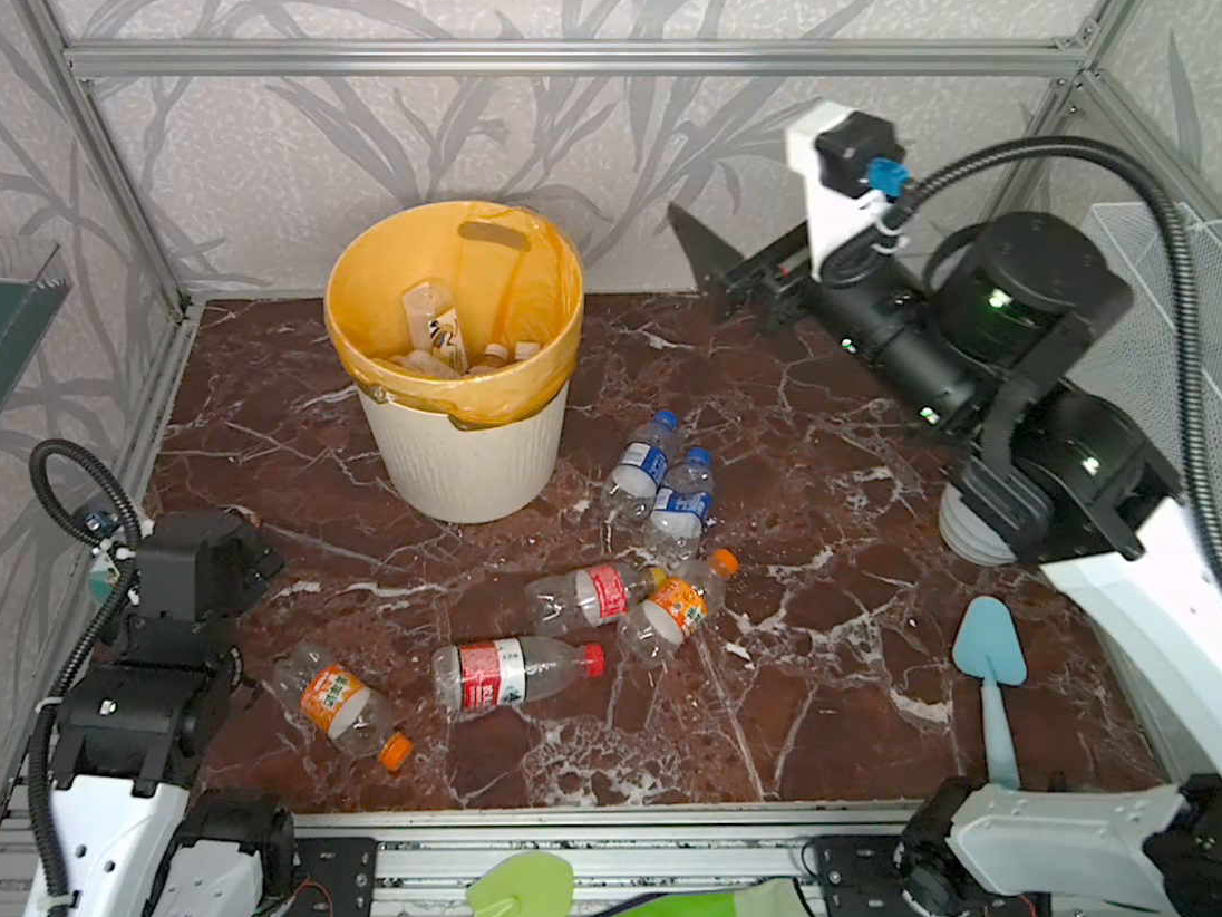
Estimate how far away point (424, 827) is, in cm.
80.3
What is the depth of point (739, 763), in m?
0.820
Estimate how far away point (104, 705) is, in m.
0.486
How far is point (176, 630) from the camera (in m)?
0.530
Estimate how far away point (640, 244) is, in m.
1.212
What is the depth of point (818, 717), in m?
0.849
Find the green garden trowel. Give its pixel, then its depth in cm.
(517, 901), 73.2 cm
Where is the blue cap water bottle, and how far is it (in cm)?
(642, 469), 97.4 cm
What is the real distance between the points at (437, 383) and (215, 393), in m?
0.501
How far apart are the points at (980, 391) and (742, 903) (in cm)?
55.3
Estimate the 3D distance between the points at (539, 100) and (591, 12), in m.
0.125
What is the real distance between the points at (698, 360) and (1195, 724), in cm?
78.0
